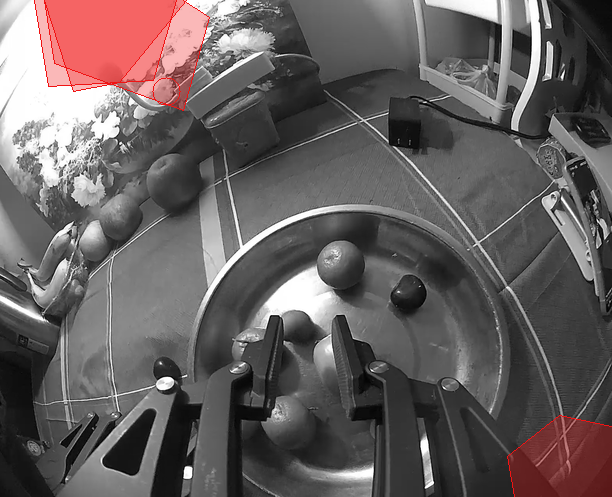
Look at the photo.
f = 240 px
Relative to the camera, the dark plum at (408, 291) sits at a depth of 6.2 inches.
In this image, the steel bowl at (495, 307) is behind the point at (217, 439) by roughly 3.0 inches.
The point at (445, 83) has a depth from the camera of 13.3 inches.
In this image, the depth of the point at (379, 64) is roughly 14.9 inches.
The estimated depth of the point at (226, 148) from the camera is 11.2 inches.
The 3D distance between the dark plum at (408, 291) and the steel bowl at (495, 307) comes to 2.6 inches.
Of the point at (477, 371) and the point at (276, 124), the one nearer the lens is the point at (477, 371).
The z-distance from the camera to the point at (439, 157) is 9.2 inches.
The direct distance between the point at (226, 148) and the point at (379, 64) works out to 14.8 inches.
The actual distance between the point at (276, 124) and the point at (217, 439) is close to 15.4 inches.
